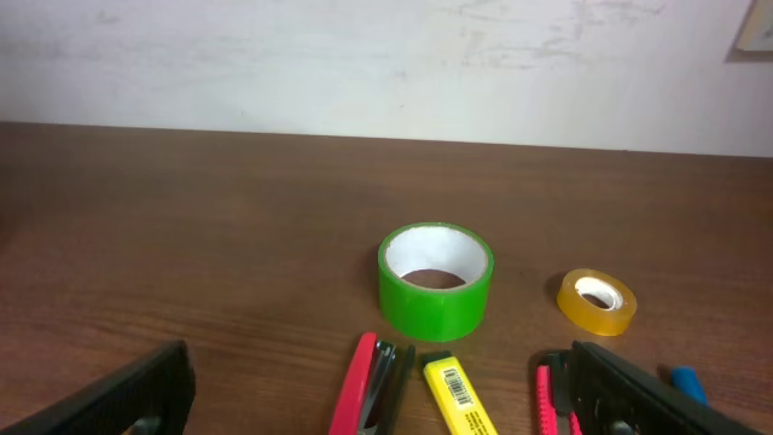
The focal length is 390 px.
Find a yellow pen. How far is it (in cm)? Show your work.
Location: (465, 416)
Opposite edges: (439, 405), (471, 389)
Apparent size = sqrt((471 - 439)^2 + (405 - 389)^2) = 36 px
Physical size ≈ 2.3 cm
Distance = focal length * physical size / apparent size = 390 * 2.3 / 36 = 24.9 cm
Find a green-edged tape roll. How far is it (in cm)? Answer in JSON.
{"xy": [436, 314], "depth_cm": 27.9}
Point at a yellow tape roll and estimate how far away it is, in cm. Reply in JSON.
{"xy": [586, 283], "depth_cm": 32.4}
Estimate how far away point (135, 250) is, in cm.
39.6
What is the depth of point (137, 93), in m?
0.656
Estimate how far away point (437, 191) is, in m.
0.485
